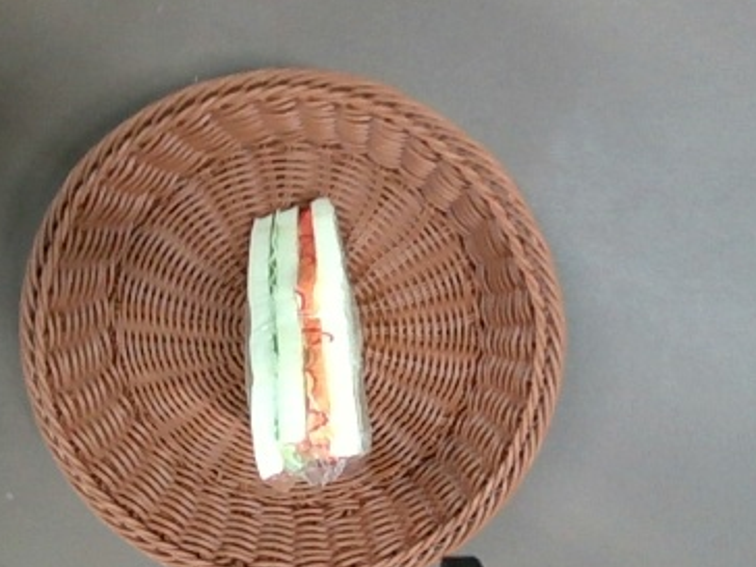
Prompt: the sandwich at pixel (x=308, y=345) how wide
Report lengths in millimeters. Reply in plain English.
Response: The sandwich at pixel (x=308, y=345) has a width of 55 mm.

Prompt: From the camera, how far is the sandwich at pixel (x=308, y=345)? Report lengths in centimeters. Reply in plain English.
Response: The distance between the lens and the sandwich at pixel (x=308, y=345) is 39.0 cm.

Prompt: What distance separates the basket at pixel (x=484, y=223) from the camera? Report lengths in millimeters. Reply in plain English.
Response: The basket at pixel (x=484, y=223) is at a depth of 427 mm.

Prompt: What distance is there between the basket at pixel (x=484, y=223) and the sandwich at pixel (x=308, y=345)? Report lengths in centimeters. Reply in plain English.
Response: Measured point to point, the basket at pixel (x=484, y=223) and the sandwich at pixel (x=308, y=345) are 11.8 cm apart.

